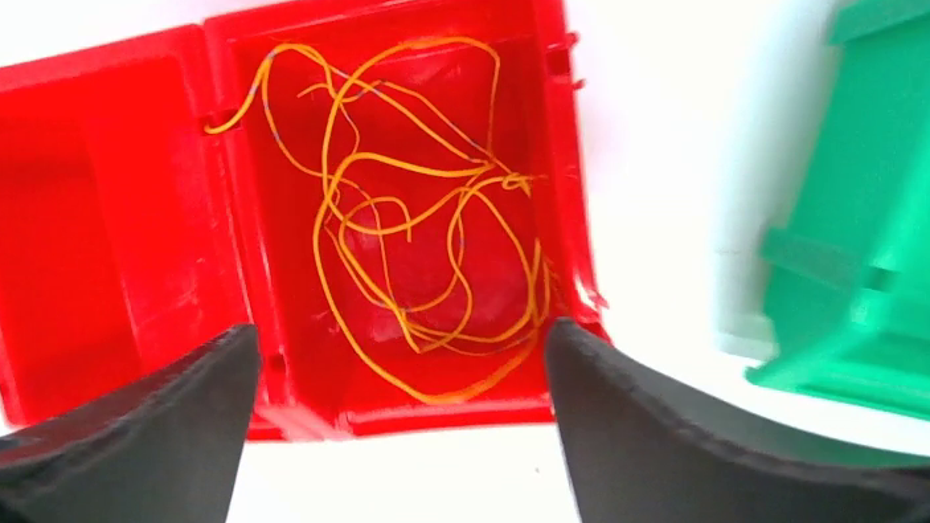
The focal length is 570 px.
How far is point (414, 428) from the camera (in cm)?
24.7
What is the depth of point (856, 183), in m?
0.196
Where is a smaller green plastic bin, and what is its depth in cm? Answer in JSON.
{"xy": [867, 252], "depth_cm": 17.5}
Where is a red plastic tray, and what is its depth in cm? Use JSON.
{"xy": [135, 219], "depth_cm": 29.3}
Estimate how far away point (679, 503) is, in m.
0.077
